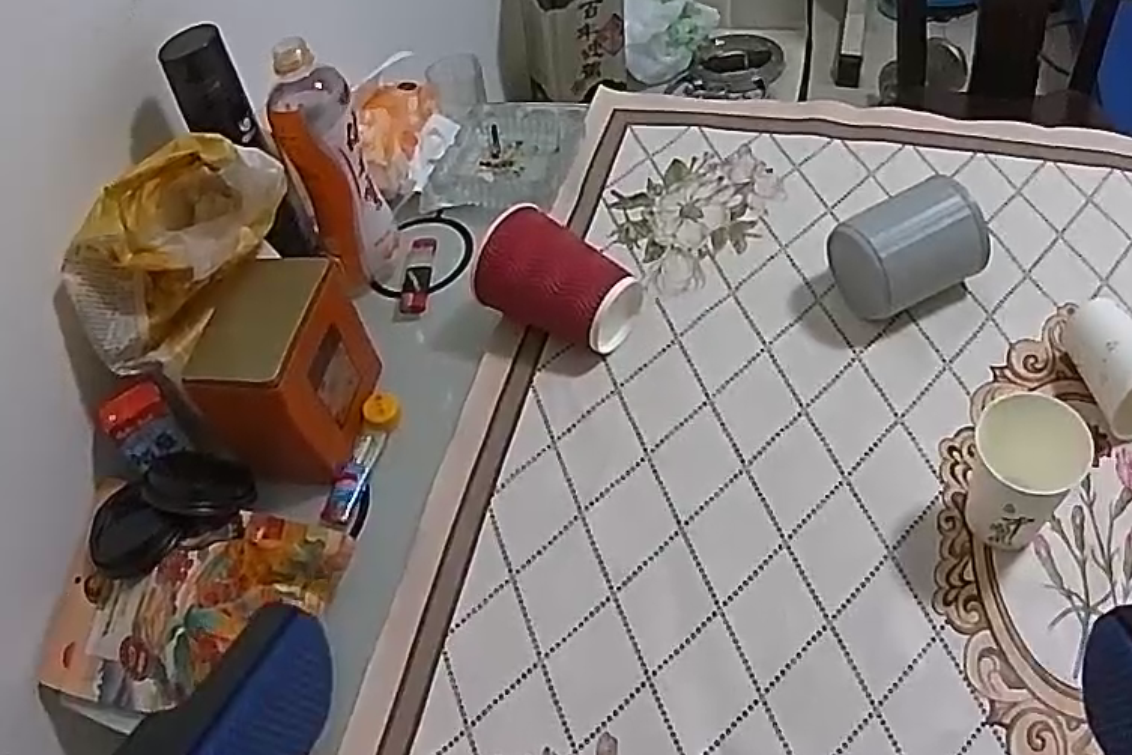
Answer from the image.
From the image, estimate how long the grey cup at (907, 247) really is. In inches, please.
I make the grey cup at (907, 247) about 4.7 inches.

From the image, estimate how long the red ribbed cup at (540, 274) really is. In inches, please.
I make the red ribbed cup at (540, 274) about 4.8 inches.

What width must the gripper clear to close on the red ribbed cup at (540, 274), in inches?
Looks like 2.9 inches.

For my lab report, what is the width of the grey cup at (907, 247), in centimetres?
roughly 7.5 centimetres

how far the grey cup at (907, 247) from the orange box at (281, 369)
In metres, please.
About 0.427 metres apart.

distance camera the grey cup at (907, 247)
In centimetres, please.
63.7 centimetres, roughly.

